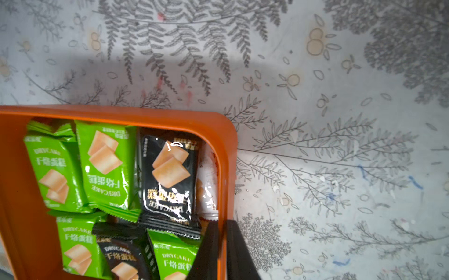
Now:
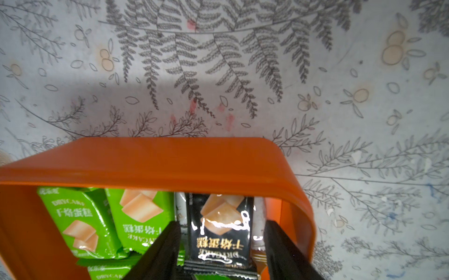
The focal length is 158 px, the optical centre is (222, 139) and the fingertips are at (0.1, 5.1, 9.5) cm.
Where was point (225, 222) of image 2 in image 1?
[172, 175]
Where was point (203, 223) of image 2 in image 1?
[153, 175]
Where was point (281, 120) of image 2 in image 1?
[230, 99]
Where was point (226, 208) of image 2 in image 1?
[173, 162]
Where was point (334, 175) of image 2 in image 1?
[276, 152]
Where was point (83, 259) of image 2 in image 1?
[54, 210]
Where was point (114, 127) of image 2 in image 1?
[96, 97]
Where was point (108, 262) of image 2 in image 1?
[75, 214]
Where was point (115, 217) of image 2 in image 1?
[83, 168]
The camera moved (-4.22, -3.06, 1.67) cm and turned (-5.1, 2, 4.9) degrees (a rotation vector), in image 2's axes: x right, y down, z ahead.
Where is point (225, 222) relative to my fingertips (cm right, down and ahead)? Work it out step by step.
In image 1: (172, 175)
Lens distortion: small
With the camera's turn undone = (172, 175) rotated by (5.1, -2, -4.9) degrees = (169, 165)
Shift in y = 165 - 222 = -57 px
Pixels from centre = 165 - 139 = 26 px
Depth = (focal length × move down - pixels from centre × move ahead) / shift = (158 × (-3.06) - 26 × 1.67) / (-57) = (-483.48 - 43.42) / (-57) = -526.9 / (-57) = 9.2 cm
Right of the camera ≈ 0.2 cm
Down from the camera ≈ 4.5 cm
Offset = (right, down, depth) - fingertips = (0.2, 4.5, 9.2) - (0.1, 5.1, 9.5) = (0.1, -0.6, -0.3) cm
Between the fingers? yes
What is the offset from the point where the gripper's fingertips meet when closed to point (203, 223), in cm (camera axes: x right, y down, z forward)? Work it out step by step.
In image 1: (153, 175)
Lens distortion: small
With the camera's turn undone = (153, 175) rotated by (5.1, -2, -4.9) degrees = (150, 167)
Shift in y = 167 - 223 = -56 px
Pixels from centre = 167 - 139 = 28 px
Depth = (focal length × move down - pixels from centre × move ahead) / shift = (158 × (-3.06) - 28 × 1.67) / (-56) = (-483.48 - 46.76) / (-56) = -530.24 / (-56) = 9.5 cm
Right of the camera ≈ -1.1 cm
Down from the camera ≈ 4.7 cm
Offset = (right, down, depth) - fingertips = (-1.1, 4.7, 9.5) - (0.1, 5.1, 9.5) = (-1.2, -0.4, 0.0) cm
Between the fingers? yes
